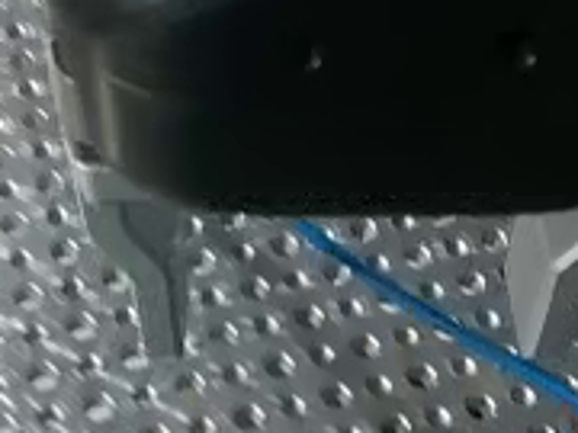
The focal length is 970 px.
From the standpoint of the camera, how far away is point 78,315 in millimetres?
305

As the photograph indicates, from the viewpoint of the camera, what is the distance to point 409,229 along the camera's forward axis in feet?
1.092

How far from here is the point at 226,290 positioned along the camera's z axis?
314mm

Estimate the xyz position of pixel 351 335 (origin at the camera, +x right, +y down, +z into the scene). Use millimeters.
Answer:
(20, 38, 308)

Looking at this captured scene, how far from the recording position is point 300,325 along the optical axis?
314mm

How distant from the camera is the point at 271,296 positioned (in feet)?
1.029

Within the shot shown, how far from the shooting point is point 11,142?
341 mm

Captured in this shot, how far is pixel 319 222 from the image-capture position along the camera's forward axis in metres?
0.331

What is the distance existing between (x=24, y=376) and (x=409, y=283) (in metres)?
0.126

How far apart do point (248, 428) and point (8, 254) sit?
0.098 metres

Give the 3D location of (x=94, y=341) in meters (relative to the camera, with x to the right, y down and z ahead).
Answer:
(-0.060, 0.039, 0.300)

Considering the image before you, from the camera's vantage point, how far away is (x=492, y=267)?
0.326m

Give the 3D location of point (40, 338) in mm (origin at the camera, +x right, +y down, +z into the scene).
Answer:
(-77, 38, 300)

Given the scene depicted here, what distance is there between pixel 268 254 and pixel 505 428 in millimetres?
94

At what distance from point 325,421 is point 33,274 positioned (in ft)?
0.345

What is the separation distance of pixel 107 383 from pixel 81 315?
2.5 centimetres

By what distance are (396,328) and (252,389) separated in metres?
0.051

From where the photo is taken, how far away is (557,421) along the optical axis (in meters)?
0.296
